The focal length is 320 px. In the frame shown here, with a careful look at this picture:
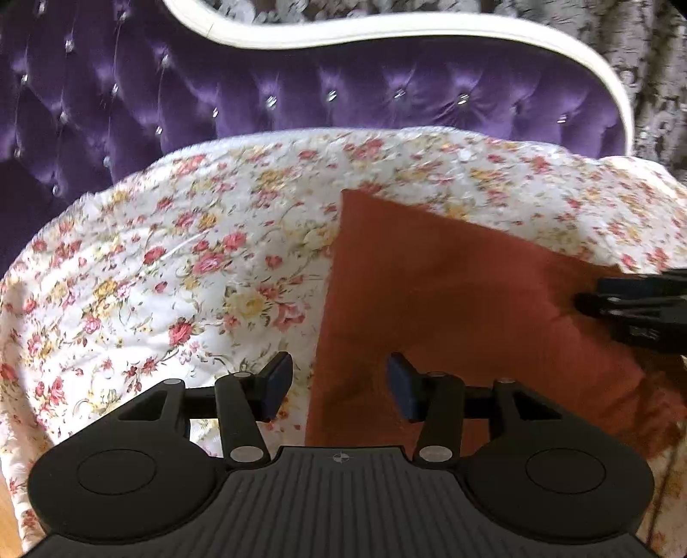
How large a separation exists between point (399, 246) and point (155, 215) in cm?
28.9

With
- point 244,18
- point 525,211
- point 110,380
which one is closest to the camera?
point 110,380

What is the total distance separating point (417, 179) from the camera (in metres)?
0.335

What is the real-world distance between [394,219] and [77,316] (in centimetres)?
31.1

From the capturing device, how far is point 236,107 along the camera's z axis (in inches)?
16.72

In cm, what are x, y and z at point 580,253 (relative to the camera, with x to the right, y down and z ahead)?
(24.2, -3.4, 25.5)

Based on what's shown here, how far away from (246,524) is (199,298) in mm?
225

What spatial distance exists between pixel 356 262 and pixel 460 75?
14.25 inches

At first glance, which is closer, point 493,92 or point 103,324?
point 103,324

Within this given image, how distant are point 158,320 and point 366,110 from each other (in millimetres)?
398

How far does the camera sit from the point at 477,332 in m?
0.189

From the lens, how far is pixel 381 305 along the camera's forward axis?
207 mm

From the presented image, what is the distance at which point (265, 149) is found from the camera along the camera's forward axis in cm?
40.2

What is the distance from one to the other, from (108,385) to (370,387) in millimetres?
203

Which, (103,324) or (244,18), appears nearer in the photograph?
(103,324)

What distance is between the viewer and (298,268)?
25.7cm

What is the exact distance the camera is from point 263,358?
20.8 cm

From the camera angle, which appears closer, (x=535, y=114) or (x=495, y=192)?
(x=495, y=192)

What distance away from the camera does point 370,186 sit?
328mm

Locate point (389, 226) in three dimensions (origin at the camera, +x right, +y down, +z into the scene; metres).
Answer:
(0.037, -0.045, 0.238)

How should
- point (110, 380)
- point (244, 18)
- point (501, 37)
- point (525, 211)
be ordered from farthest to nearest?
point (244, 18) → point (501, 37) → point (525, 211) → point (110, 380)

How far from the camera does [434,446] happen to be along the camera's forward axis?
6.3 cm

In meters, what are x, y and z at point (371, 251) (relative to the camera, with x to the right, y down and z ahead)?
(0.022, -0.025, 0.229)
